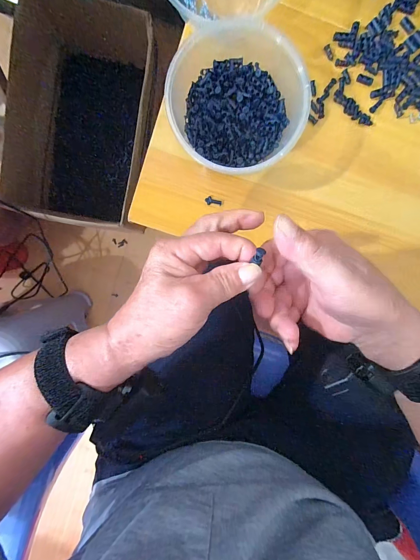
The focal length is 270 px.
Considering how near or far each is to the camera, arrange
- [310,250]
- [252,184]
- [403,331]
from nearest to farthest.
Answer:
[310,250]
[403,331]
[252,184]

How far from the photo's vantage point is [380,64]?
0.312 meters

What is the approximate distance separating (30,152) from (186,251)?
713 mm

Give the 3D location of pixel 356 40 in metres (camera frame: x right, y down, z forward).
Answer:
(0.170, -0.278, 0.309)

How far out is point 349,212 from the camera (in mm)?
344

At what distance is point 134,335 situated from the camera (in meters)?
0.185

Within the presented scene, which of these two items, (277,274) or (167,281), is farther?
(277,274)

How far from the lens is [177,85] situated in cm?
29.8

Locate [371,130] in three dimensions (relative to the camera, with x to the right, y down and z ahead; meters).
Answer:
(0.196, -0.182, 0.324)

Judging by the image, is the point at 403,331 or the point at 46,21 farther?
the point at 46,21

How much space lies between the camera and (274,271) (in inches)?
9.04

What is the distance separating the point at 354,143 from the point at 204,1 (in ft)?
0.781

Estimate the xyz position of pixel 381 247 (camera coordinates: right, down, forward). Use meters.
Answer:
(0.228, -0.043, 0.353)

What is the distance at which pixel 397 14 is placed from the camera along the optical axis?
1.001 ft

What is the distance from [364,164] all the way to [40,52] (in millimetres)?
764

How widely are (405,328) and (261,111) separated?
0.862 feet

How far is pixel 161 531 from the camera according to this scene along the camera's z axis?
0.182 m

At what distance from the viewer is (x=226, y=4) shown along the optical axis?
30.5 cm

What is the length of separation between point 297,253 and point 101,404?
18.6 centimetres

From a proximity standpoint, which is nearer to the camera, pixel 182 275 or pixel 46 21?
pixel 182 275

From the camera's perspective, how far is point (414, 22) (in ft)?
1.001

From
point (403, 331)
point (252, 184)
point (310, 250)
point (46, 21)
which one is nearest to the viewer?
point (310, 250)

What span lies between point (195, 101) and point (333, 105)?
16.5cm
